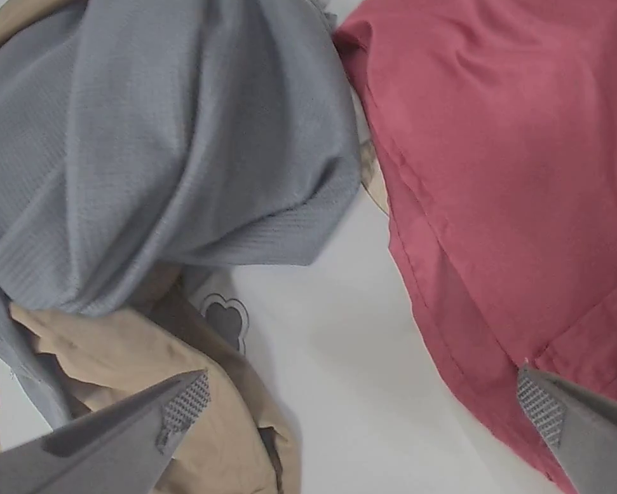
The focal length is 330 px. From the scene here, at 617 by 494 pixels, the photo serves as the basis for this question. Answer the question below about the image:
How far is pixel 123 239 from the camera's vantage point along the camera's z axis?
0.381ft

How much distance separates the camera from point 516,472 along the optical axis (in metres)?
0.098

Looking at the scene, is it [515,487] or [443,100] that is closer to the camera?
[515,487]

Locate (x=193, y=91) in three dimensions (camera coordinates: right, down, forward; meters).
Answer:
(-0.045, -0.058, 0.116)

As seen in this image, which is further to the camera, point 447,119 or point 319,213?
point 319,213

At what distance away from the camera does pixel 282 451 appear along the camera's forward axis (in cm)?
15.1

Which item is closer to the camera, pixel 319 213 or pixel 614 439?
pixel 614 439

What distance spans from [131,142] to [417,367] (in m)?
0.142

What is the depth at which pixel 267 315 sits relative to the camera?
175mm

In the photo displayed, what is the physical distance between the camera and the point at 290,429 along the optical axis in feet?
0.510

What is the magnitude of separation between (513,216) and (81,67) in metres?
0.184

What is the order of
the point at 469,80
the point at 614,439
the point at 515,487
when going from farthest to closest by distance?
1. the point at 469,80
2. the point at 515,487
3. the point at 614,439

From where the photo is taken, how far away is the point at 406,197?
13.5cm

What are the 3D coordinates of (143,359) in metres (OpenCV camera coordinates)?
(-0.073, 0.050, 0.139)

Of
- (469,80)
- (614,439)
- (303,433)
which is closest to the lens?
(614,439)

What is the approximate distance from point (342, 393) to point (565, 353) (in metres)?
0.095

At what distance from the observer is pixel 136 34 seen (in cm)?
11.1

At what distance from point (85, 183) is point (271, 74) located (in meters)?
0.091

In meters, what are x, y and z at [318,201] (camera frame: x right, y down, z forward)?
(0.004, -0.022, 0.162)

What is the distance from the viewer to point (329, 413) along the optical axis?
147mm

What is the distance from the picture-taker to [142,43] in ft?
0.364

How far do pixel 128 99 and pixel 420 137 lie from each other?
0.400 feet

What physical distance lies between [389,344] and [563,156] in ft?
0.348
